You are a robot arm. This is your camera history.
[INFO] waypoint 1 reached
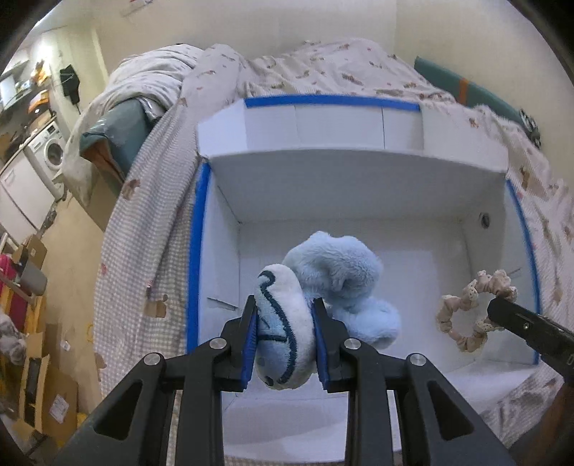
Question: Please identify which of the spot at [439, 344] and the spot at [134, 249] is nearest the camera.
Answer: That's the spot at [439, 344].

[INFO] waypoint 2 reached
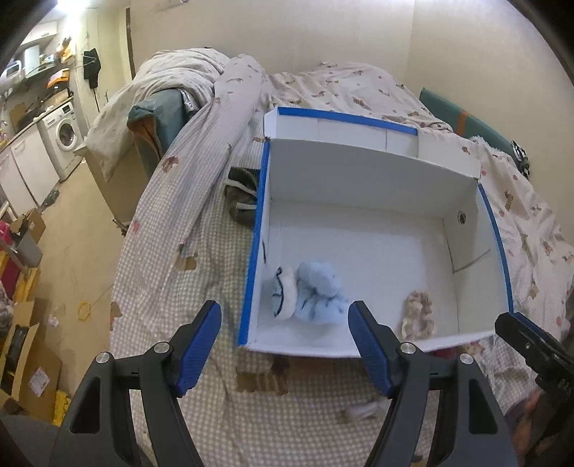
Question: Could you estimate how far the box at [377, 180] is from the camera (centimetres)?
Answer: About 28.6 centimeters from the camera.

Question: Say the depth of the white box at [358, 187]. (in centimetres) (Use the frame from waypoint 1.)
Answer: That's 20.7 centimeters.

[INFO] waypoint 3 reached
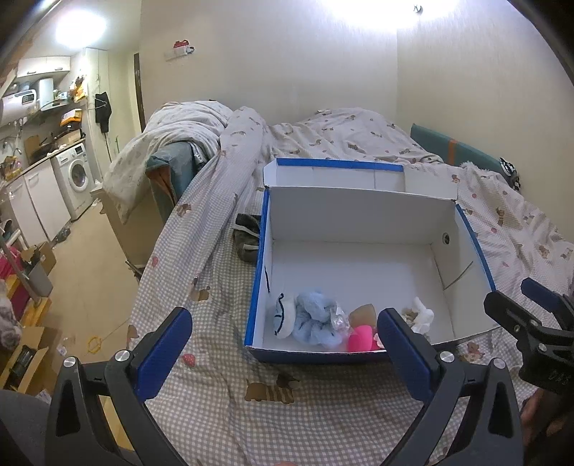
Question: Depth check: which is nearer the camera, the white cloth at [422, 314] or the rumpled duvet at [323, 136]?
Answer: The white cloth is nearer.

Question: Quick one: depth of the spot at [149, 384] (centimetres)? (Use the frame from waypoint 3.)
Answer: Around 5.9 centimeters.

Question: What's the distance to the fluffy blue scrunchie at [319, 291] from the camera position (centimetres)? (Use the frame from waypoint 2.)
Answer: About 24.8 centimeters.

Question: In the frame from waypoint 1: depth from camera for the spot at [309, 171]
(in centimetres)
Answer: 18.7 centimeters, roughly.

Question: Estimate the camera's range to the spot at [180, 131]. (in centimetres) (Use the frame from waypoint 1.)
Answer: Approximately 39.3 centimeters.

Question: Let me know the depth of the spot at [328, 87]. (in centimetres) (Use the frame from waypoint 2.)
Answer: Estimated at 92.2 centimeters.

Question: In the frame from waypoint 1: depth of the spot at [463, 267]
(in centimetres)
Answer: I'd estimate 23.7 centimeters.

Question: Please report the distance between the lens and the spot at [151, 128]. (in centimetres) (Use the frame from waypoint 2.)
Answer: About 35.2 centimeters from the camera.

